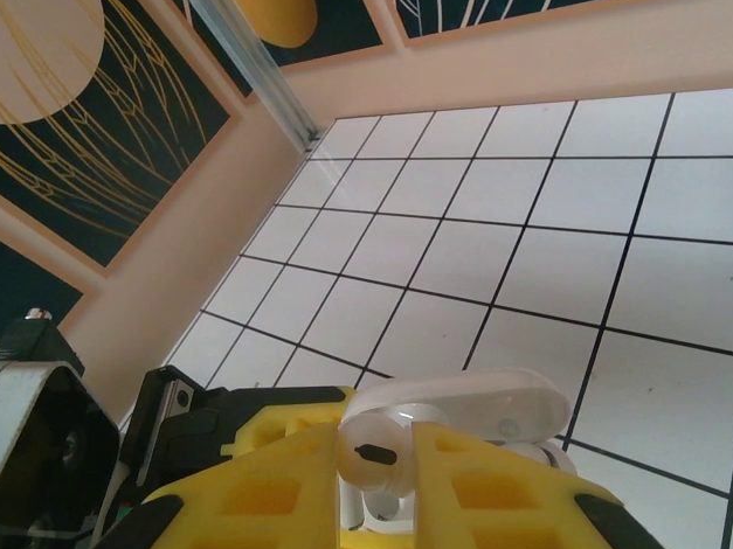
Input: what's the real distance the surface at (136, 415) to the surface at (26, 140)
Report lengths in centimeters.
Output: 54.8
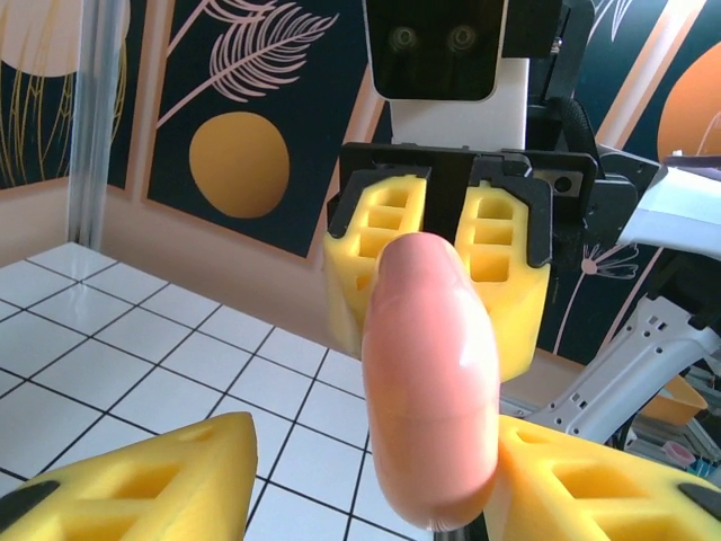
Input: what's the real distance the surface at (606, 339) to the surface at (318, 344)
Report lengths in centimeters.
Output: 49.2
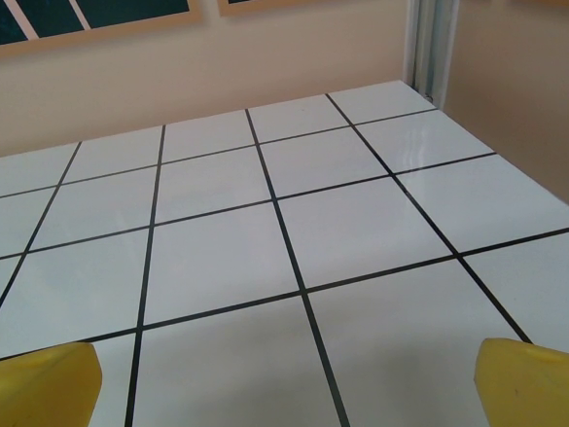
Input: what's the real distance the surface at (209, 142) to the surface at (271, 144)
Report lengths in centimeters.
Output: 6.9
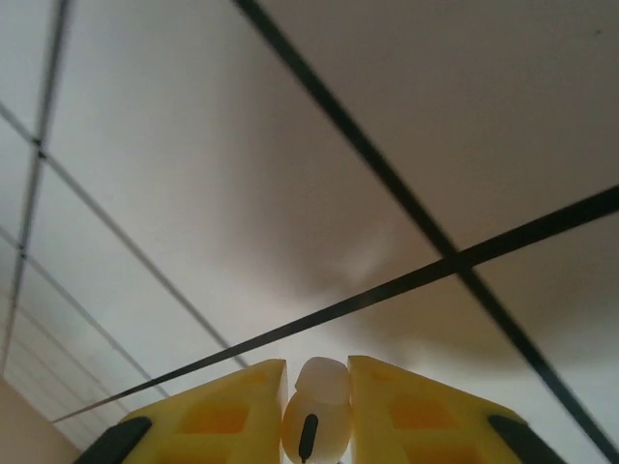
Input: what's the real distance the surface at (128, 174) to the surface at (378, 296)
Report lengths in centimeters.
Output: 8.3
